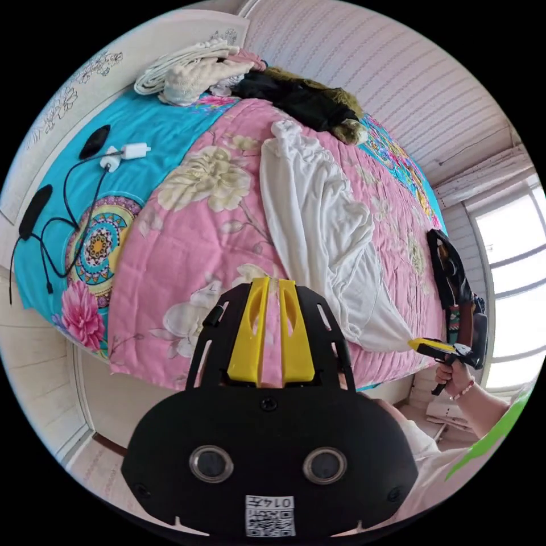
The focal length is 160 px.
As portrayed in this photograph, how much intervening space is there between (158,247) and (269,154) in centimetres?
28.8

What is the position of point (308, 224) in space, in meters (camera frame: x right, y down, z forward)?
(0.062, -0.098, 0.279)

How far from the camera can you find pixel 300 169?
310 mm

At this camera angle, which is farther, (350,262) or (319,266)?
(350,262)

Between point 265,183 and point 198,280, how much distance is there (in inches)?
8.16

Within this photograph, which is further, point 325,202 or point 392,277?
point 392,277

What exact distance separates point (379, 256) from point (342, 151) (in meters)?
0.387

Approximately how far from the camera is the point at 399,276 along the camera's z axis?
1.312ft

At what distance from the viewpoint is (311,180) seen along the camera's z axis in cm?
31.9

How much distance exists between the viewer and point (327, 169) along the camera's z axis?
1.152 ft

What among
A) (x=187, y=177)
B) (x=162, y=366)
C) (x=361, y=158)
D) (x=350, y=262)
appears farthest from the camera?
(x=361, y=158)

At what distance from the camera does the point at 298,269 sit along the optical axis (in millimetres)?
242

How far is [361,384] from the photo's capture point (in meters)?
0.294

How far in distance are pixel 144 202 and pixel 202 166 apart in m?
0.129

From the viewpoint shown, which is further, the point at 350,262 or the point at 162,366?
the point at 350,262

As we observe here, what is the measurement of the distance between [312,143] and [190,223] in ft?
1.377

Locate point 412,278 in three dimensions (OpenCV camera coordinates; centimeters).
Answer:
(48.9, 0.0, 44.1)

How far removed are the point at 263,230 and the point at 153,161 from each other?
0.906ft

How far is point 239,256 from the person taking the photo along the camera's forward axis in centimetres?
22.2

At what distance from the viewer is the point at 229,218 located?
22.8 centimetres

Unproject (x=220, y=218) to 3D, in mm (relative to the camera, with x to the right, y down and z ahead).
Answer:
(-81, -90, 222)

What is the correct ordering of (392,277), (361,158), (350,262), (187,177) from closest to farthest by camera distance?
(187,177) → (350,262) → (392,277) → (361,158)

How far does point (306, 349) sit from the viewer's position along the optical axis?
0.071m
